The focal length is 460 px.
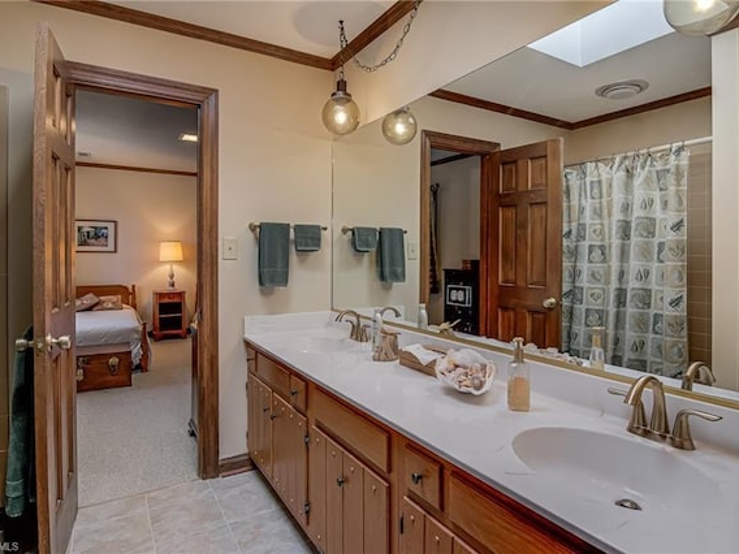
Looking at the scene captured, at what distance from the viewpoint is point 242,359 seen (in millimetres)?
2709

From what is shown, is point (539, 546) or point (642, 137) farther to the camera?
point (642, 137)

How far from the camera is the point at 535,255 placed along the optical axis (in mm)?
1705

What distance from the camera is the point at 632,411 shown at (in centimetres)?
120

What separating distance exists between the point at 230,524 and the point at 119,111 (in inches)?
142

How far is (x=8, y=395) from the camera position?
7.06 feet

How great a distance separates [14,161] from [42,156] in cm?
73

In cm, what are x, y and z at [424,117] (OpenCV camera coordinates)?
(27, -78, 223)

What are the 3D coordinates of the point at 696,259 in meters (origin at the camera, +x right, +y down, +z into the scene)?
(0.89, -0.05, 1.22)

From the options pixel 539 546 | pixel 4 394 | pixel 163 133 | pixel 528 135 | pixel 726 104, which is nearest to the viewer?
pixel 539 546

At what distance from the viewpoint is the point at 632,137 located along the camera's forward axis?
4.44ft

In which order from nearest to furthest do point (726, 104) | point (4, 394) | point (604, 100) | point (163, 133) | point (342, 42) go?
point (726, 104) < point (604, 100) < point (4, 394) < point (342, 42) < point (163, 133)

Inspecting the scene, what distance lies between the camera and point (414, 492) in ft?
4.05

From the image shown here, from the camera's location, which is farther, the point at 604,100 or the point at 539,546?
the point at 604,100

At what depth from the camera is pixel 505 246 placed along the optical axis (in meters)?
1.84

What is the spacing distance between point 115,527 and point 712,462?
2.42 meters

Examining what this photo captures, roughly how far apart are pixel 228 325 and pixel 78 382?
2.63m

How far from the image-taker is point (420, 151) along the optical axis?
233 cm

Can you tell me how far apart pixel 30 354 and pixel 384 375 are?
159 cm

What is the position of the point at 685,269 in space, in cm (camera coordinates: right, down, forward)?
(87, -2, 125)

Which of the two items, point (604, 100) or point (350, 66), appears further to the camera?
point (350, 66)

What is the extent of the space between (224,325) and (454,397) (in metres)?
1.59

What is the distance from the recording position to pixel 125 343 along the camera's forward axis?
456 centimetres
